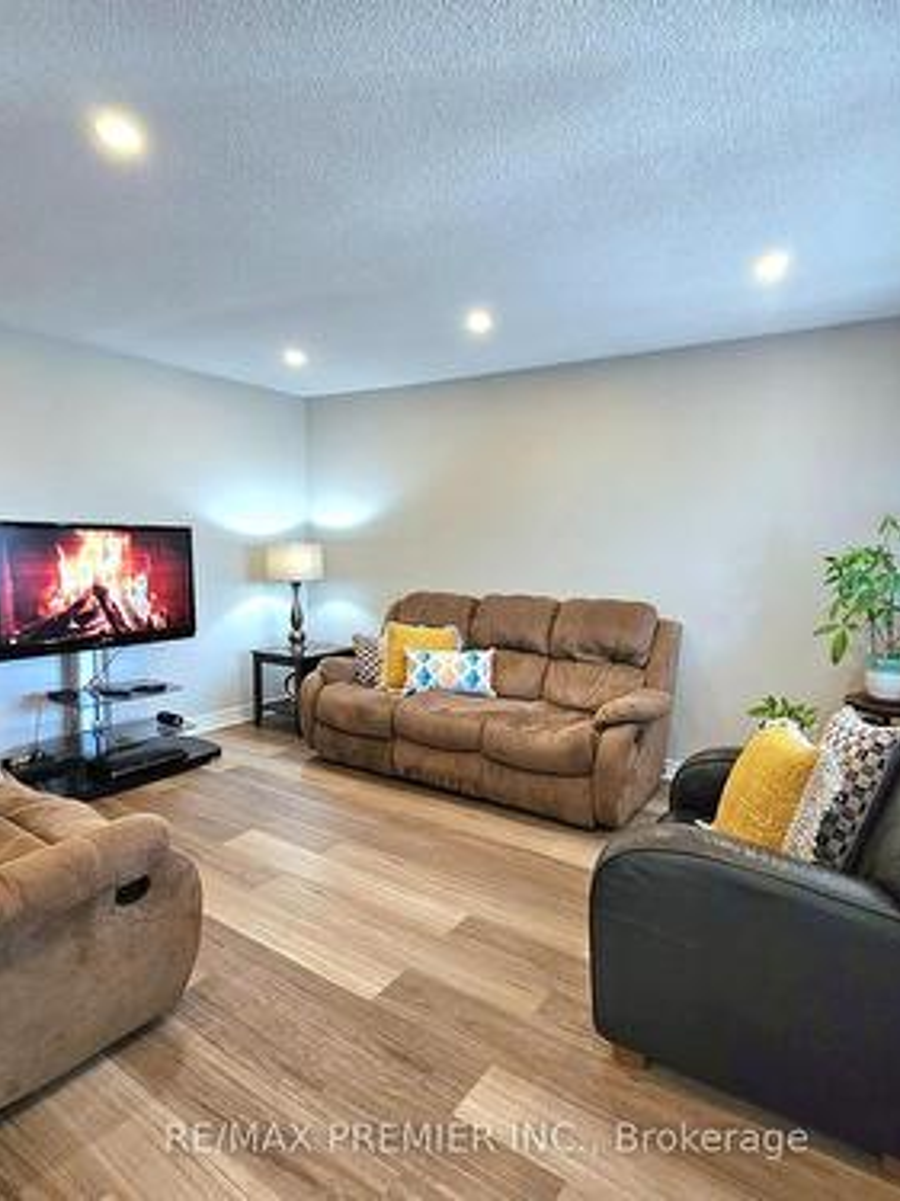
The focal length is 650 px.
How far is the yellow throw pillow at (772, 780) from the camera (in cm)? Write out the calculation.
Endpoints: (791, 722), (743, 843)
Real span ≈ 33.8 cm
Apparent span = √((791 − 743)² + (843 − 722)²) = 130 px
Depth = focal length × real span / apparent span = 650 × 33.8 / 130 = 169.0 cm
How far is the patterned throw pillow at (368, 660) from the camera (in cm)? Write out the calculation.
Endpoints: (367, 634), (367, 686)
Real span ≈ 32.2 cm
Apparent span = 686 − 634 = 52 px
Depth = focal length × real span / apparent span = 650 × 32.2 / 52 = 402.5 cm
